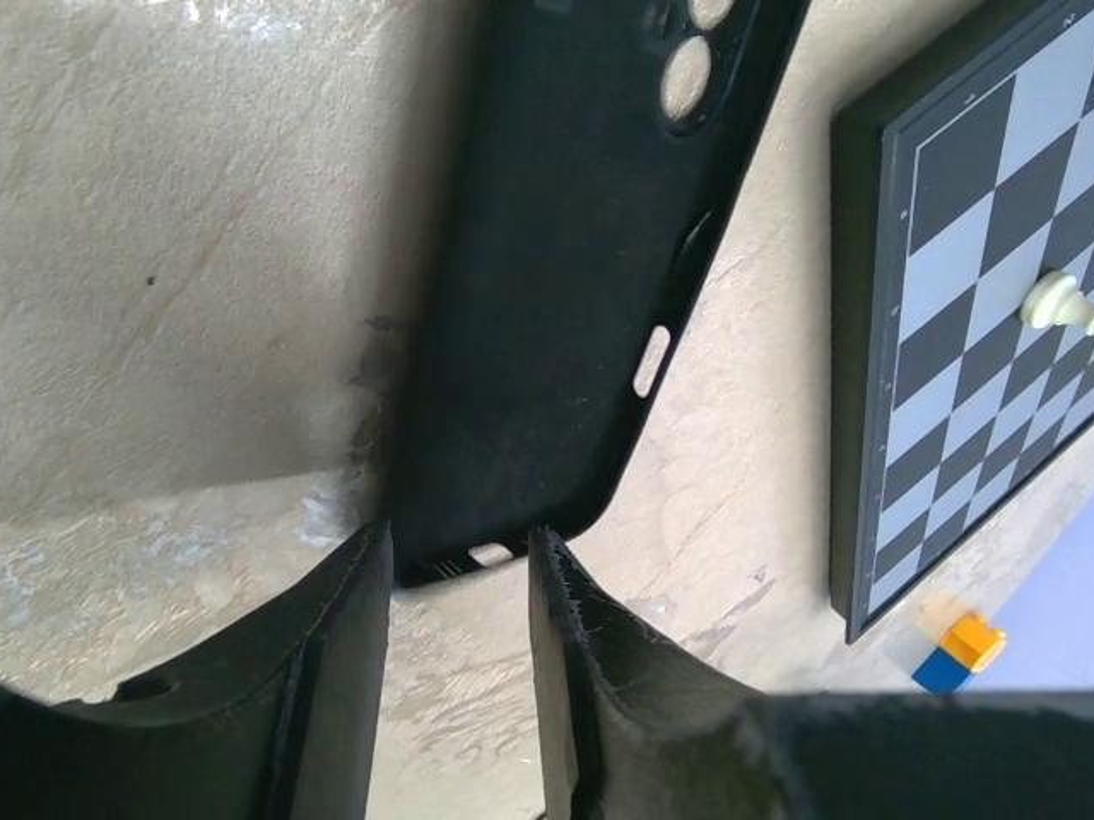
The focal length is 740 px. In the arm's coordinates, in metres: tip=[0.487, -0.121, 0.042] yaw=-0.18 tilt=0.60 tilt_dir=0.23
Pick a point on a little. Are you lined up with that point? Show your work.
Little: at (1069, 308)
Spot straight below the gripper: (405, 471)
Error right in the picture ≈ 0.242 m
Error up in the picture ≈ -0.009 m (measured in the arm's xy plane; from this camera angle, the point appears above the landing spot)
Picture right, in the arm's axes = (cos(yaw), sin(yaw)) = (cos(-0.18), sin(-0.18)) = (0.984, -0.179)
Picture up, in the arm's axes = (-sin(yaw), cos(yaw)) = (0.179, 0.984)
Move = error right × picture right + error up × picture up = 0.242 × (0.984, -0.179) + (-0.009) × (0.179, 0.984) = (0.237, -0.052) m
New position = tip + move = (0.487, -0.121) + (0.237, -0.052) = (0.724, -0.173) m
Length of the move = √(0.237² + (-0.052)²) = 0.243 m
Lined up (within 0.02 m)? 0.243 ≥ 0.02, so no
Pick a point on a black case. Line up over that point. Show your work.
Black case: at (532, 308)
Spot straight below the gripper: (405, 471)
Error right in the picture ≈ 0.032 m
Error up in the picture ≈ 0.032 m
Picture right, in the arm's axes = (cos(yaw), sin(yaw)) = (cos(-0.18), sin(-0.18)) = (0.984, -0.179)
Picture up, in the arm's axes = (-sin(yaw), cos(yaw)) = (0.179, 0.984)
Move = error right × picture right + error up × picture up = 0.032 × (0.984, -0.179) + 0.032 × (0.179, 0.984) = (0.037, 0.026) m
New position = tip + move = (0.487, -0.121) + (0.037, 0.026) = (0.524, -0.095) m
Length of the move = √(0.037² + 0.026²) = 0.045 m
Lined up to begin with (within 0.02 m)? 0.045 ≥ 0.02, so no
